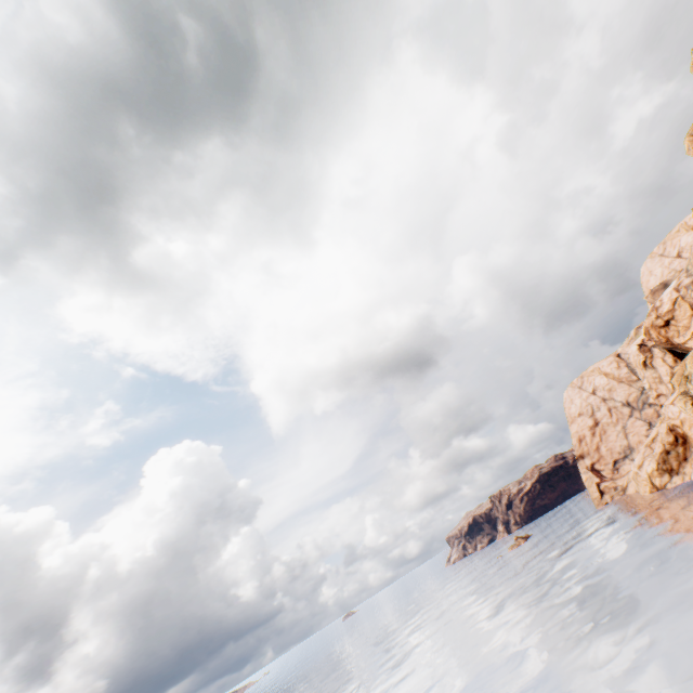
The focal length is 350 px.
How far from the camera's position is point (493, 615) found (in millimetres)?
52250

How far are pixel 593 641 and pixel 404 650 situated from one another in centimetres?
5032

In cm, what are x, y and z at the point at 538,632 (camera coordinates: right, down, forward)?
(2045, 3048, 3688)

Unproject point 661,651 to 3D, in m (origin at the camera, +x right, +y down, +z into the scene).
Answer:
(20.75, 20.11, 22.86)

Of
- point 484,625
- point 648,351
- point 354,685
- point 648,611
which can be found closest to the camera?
point 648,611

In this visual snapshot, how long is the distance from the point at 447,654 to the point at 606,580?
79.2 ft

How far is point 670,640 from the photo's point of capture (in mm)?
23266

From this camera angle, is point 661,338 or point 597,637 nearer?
point 597,637

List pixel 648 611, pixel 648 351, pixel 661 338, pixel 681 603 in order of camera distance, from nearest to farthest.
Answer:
pixel 681 603 → pixel 648 611 → pixel 661 338 → pixel 648 351

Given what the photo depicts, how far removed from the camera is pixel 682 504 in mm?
47938

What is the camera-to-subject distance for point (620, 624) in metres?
28.7

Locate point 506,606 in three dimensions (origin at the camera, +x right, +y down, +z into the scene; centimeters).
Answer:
(2407, 3925, 5222)

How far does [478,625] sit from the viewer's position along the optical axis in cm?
5212

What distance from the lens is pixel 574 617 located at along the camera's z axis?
35094mm

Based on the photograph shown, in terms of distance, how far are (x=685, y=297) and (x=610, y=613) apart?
58861 mm

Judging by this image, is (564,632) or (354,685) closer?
(564,632)

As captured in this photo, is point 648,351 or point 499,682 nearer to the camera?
point 499,682

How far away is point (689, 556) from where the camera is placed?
3275 cm

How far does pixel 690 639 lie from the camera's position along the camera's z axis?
22266mm

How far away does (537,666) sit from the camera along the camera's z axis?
30484 mm

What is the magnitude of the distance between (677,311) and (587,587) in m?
53.5

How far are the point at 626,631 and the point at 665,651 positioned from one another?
5.39 metres

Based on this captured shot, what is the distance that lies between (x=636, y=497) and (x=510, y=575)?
95.9 feet
